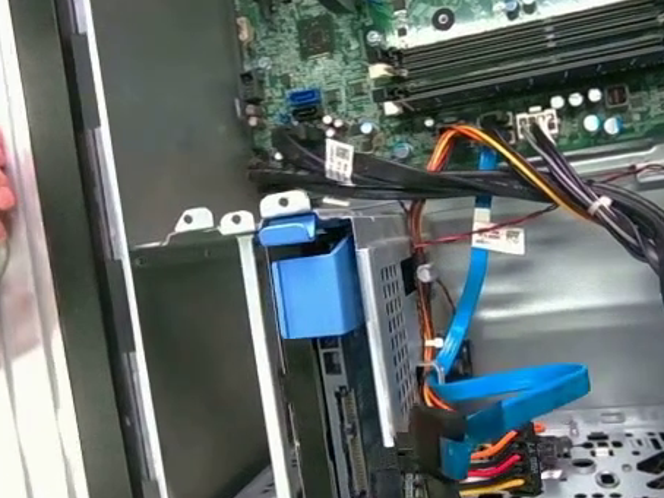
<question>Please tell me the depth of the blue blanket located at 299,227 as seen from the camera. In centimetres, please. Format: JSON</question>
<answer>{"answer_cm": null}</answer>
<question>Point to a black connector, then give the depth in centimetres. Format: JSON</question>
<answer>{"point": [421, 456], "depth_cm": 12.8}</answer>
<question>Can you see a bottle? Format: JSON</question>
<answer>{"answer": false}</answer>
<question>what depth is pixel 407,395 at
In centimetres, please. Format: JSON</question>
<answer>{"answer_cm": 22.7}</answer>
